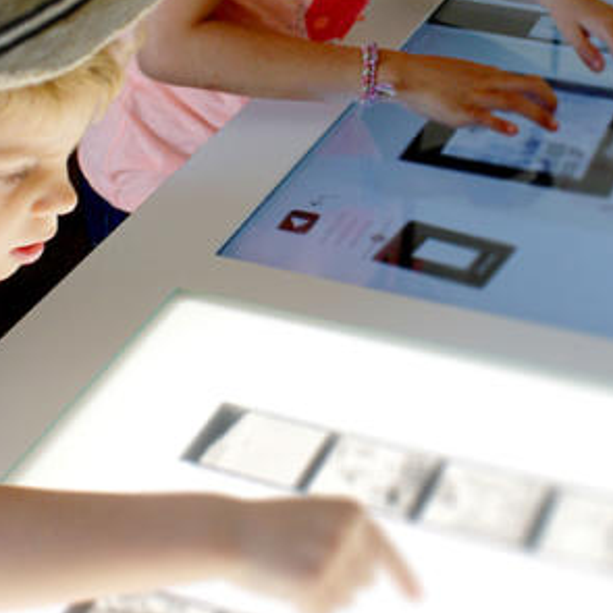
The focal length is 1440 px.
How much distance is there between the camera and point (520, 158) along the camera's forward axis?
1.08 meters

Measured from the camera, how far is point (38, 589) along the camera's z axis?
0.68 metres

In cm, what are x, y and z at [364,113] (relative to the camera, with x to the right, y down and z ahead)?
(5, -15, 115)

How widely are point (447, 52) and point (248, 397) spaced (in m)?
0.51

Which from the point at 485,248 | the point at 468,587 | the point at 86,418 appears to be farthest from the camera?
the point at 485,248

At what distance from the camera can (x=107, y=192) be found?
1245mm

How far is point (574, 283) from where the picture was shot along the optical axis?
0.94 m

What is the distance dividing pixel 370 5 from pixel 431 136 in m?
0.26

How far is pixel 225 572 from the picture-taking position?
2.21 feet

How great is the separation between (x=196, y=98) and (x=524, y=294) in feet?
1.30

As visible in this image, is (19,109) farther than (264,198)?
No

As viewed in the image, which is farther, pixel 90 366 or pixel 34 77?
pixel 90 366

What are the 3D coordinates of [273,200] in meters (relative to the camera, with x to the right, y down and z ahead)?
(-0.02, -0.08, 1.04)

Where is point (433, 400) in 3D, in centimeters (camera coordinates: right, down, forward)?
(7, 5, 83)

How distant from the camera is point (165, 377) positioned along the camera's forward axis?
33.2 inches

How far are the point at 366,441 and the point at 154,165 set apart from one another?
0.51m

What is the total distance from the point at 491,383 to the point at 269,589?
0.79ft

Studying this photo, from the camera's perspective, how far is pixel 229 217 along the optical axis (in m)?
1.02

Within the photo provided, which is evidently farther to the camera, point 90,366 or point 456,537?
point 90,366

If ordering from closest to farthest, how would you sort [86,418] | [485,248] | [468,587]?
[468,587]
[86,418]
[485,248]

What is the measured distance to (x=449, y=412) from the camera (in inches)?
32.3

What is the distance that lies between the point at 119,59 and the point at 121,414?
0.20 meters

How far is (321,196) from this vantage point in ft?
3.43
